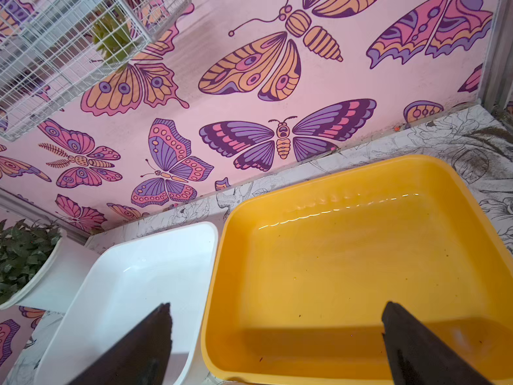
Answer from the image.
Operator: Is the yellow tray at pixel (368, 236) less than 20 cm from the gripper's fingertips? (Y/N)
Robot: N
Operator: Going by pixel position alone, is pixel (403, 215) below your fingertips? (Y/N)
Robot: N
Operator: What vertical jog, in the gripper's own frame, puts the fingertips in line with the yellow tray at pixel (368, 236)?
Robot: 12.3 cm down
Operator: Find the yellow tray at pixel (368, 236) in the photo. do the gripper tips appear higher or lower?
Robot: lower
